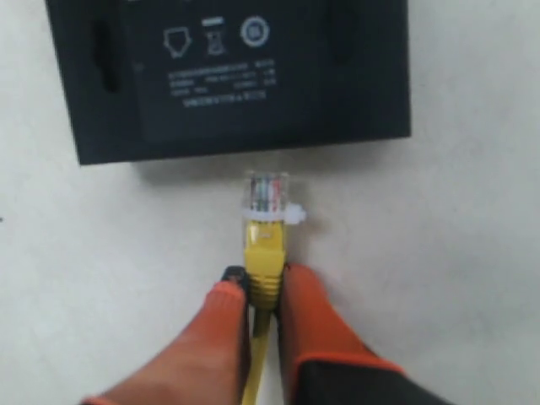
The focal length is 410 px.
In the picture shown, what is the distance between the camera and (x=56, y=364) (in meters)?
0.15

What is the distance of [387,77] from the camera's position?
91 millimetres

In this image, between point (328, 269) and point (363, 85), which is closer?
point (363, 85)

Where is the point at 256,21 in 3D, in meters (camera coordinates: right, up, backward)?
(-0.003, 0.036, -0.092)

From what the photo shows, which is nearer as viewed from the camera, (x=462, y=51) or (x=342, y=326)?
(x=342, y=326)

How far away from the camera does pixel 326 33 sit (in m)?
0.09

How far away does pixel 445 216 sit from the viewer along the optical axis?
0.384ft

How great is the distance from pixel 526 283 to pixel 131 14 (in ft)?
0.41

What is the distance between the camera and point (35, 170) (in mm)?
138

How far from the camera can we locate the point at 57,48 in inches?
3.97

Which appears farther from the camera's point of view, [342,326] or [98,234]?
[98,234]

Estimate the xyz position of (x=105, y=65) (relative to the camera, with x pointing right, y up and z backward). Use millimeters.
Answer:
(-39, 28, -100)

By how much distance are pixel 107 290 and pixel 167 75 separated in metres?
0.08

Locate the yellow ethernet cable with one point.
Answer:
[265,245]

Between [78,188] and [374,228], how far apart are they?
9.5 cm

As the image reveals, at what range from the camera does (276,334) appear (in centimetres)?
12.8

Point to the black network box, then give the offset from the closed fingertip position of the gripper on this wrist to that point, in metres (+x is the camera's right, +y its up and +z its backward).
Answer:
(228,72), offset (-0.009, 0.058, 0.024)

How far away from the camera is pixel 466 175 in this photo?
11.4 cm

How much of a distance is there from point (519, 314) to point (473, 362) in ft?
0.07
